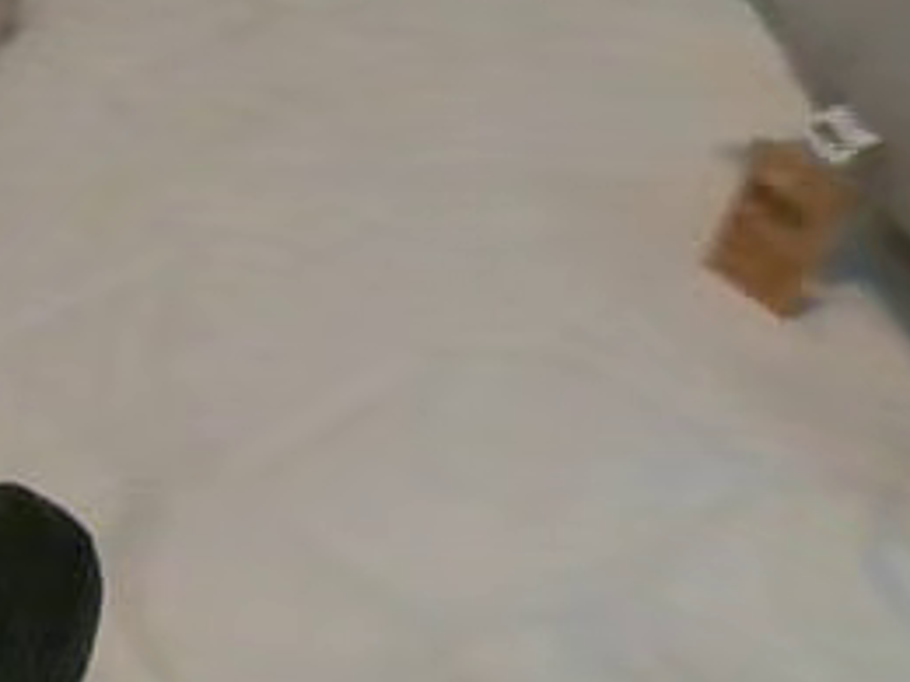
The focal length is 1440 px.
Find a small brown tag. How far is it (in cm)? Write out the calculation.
Location: (785, 222)
Endpoints: (748, 297), (811, 157)
Size in the image = √((811 − 748)² + (297 − 157)²) = 154 px
Physical size ≈ 5.3 cm
Distance = focal length × physical size / size in the image = 1440 × 5.3 / 154 = 49.6 cm
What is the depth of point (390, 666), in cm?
37.8
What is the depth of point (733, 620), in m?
0.379
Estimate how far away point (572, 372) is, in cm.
46.9
